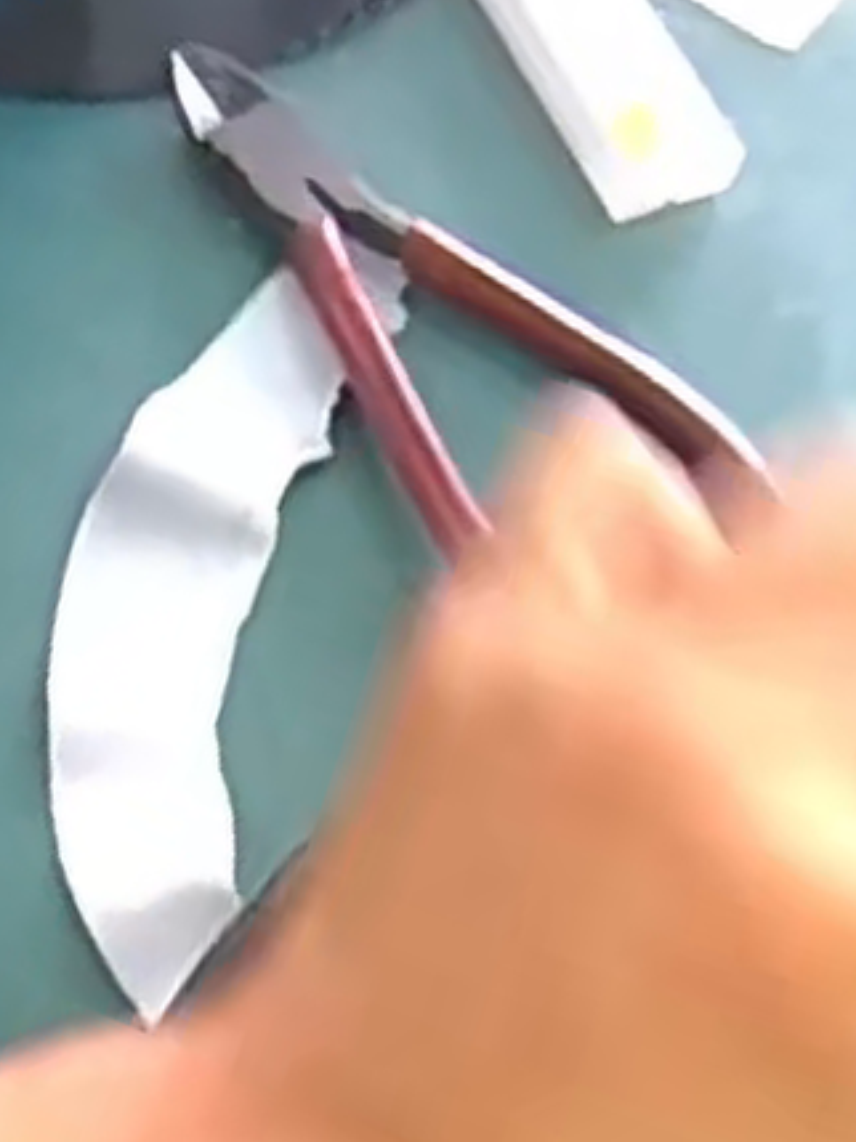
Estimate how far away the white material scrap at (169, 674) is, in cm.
35.0
